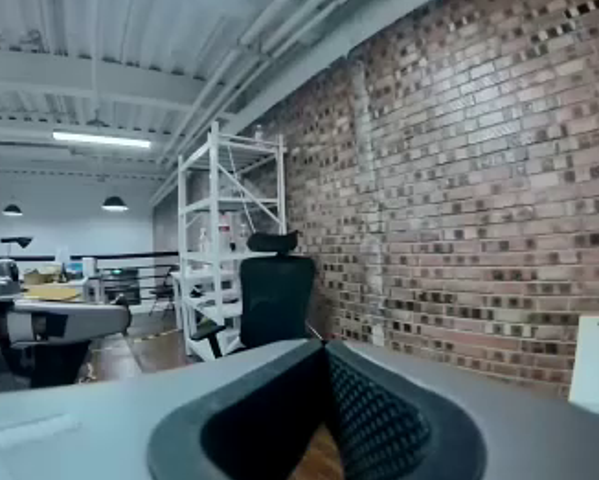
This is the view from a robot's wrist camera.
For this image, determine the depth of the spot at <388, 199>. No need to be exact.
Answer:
~1.44 metres.
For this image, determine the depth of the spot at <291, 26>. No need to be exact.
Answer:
~1.52 metres.
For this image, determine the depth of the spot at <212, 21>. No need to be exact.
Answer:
~1.88 metres.
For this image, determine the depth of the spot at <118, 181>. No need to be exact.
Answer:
~3.93 metres.
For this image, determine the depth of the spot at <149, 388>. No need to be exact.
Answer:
~0.07 metres.
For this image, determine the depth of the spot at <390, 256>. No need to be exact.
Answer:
~1.46 metres.
